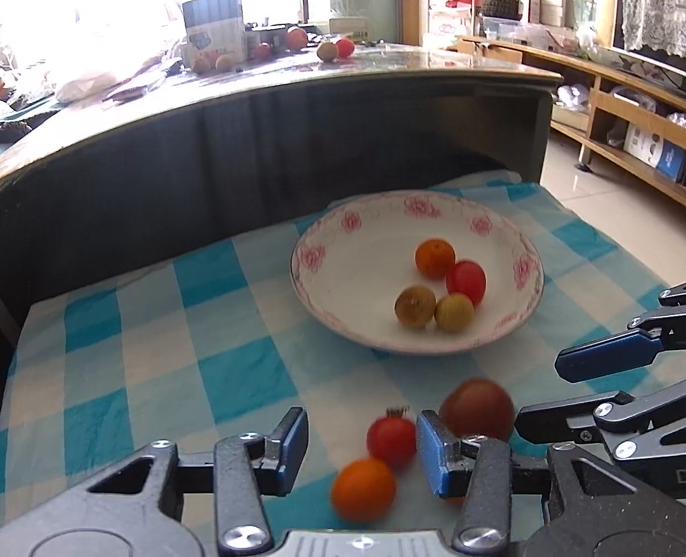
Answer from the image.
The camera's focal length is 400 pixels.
<question>Depth of the spot at pixel x=173, y=386 from the viewer? Measure in millimetres. Number only.</question>
<answer>247</answer>
<question>What's the depth to the spot at pixel x=386, y=6? Measure in millimetres. Number only.</question>
<answer>2405</answer>
<question>Does the spot at pixel x=580, y=193 or the spot at pixel x=411, y=283 sit farther from the camera?</question>
<answer>spot at pixel x=580, y=193</answer>
<question>The spot at pixel x=385, y=555 or the spot at pixel x=426, y=443: which one is farther away from the camera?</question>
<answer>spot at pixel x=426, y=443</answer>
<question>I'd like the distance from the camera to the spot at pixel x=609, y=380. Measure in millimetres. Number only.</question>
<answer>225</answer>
